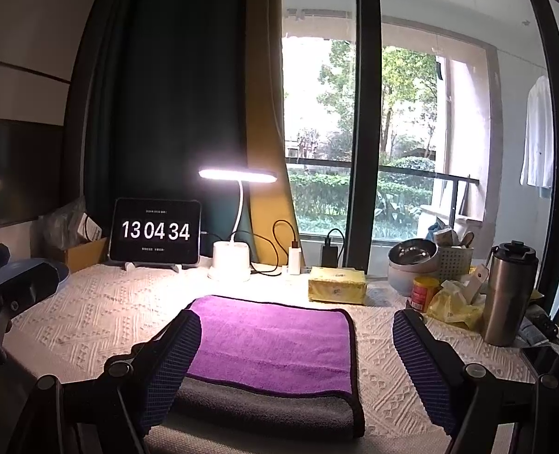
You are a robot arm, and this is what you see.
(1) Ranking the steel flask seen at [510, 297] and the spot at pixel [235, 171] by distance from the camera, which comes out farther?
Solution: My answer is the spot at pixel [235, 171].
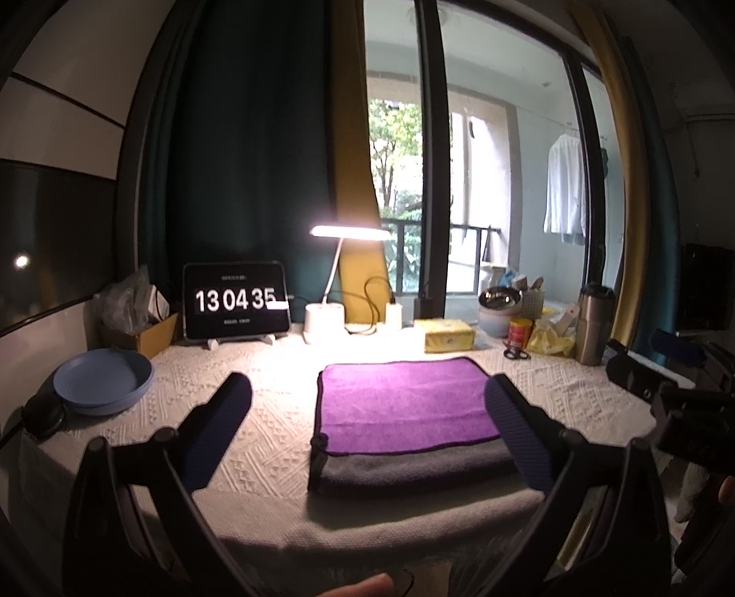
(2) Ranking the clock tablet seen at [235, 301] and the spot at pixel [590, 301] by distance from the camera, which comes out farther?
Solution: My answer is the clock tablet seen at [235, 301].
